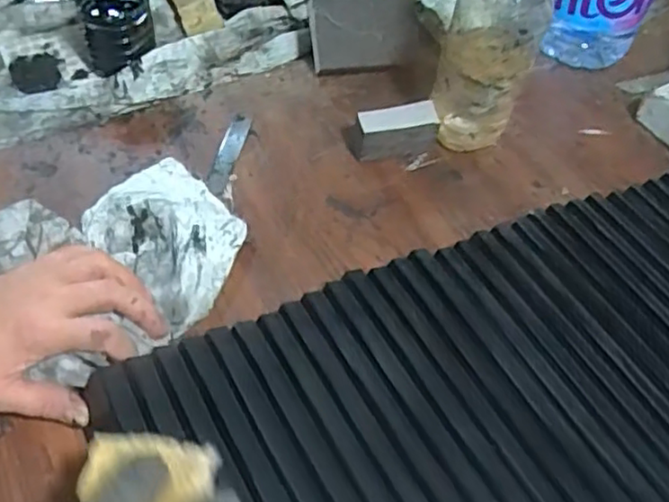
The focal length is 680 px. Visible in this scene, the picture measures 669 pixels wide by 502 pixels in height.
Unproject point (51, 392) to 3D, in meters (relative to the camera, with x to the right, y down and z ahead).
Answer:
(-0.175, 0.088, 0.422)

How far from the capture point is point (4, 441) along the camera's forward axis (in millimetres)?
430

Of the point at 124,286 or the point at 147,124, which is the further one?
the point at 147,124

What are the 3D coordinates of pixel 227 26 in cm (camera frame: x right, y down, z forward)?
(-10.6, -22.3, 66.1)

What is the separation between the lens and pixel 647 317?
0.47 metres

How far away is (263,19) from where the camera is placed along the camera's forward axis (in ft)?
2.20

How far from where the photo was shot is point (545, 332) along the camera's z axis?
45.6 cm

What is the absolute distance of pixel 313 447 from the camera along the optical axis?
1.368 feet

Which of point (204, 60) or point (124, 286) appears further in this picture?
point (204, 60)

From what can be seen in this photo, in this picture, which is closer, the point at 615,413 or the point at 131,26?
the point at 615,413

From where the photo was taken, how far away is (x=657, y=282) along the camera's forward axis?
1.597 feet

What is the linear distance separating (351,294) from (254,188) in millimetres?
150

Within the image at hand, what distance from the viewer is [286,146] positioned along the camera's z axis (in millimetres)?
588

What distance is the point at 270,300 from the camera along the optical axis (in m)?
0.51

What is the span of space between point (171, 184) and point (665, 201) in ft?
1.28

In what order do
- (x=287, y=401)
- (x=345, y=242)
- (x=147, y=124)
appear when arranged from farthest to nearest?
1. (x=147, y=124)
2. (x=345, y=242)
3. (x=287, y=401)

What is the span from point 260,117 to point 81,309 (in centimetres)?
24.6

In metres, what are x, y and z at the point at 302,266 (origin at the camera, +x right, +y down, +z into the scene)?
(-0.025, 0.012, 0.525)

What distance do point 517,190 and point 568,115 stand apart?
110mm

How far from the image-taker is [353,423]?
0.42 m

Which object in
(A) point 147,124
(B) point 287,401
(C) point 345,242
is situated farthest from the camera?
(A) point 147,124

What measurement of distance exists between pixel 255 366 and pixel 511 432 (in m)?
0.16

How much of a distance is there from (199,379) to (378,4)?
1.231 ft
